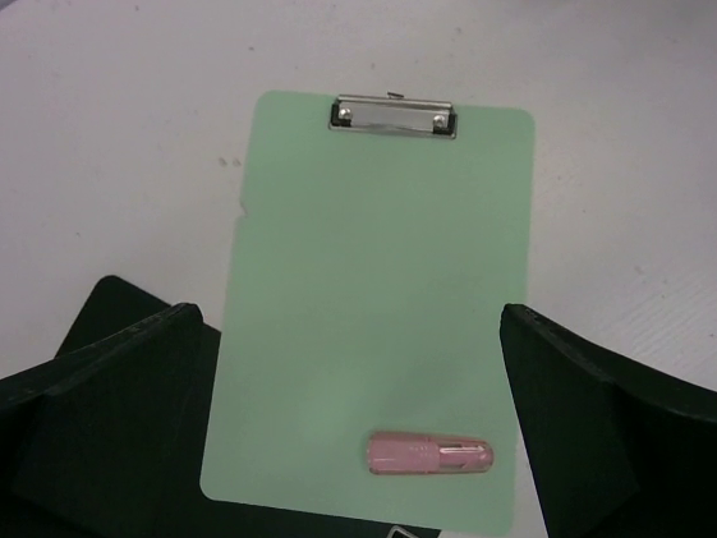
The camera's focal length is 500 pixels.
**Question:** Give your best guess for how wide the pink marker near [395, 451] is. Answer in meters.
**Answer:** 0.025 meters

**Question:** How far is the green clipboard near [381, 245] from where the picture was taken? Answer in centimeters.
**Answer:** 37.7 centimeters

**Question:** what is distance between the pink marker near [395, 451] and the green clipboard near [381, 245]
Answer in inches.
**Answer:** 5.8 inches

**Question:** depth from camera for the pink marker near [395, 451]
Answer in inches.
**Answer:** 13.3 inches

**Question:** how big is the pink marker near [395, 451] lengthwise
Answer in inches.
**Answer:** 3.4 inches

